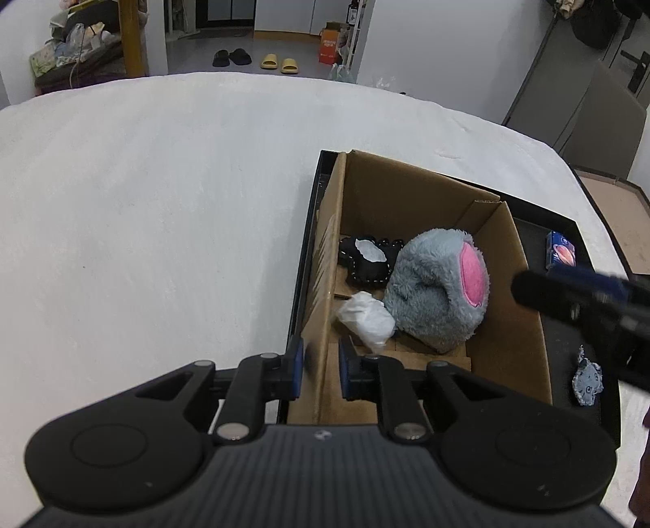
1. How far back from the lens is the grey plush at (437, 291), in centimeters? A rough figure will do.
Roughly 19 cm from the viewpoint.
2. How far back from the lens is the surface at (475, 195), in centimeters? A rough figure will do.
Roughly 21 cm from the viewpoint.
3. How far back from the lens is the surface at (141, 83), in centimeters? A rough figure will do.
Roughly 45 cm from the viewpoint.
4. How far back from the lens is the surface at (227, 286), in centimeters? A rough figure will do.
Roughly 24 cm from the viewpoint.
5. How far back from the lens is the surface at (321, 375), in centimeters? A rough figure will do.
Roughly 11 cm from the viewpoint.
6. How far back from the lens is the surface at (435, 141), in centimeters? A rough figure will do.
Roughly 43 cm from the viewpoint.
